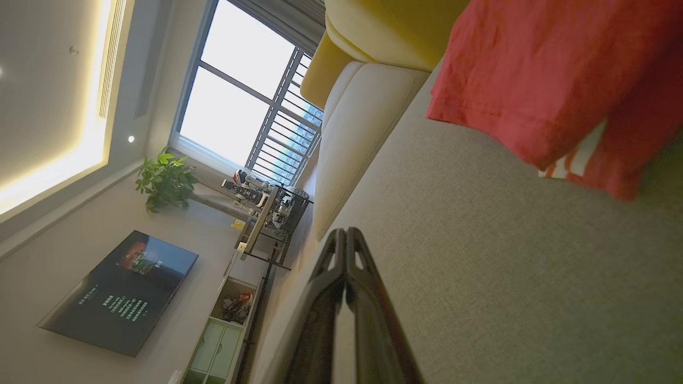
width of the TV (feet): 2.5
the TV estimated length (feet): 3.9
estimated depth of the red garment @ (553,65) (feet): 0.4
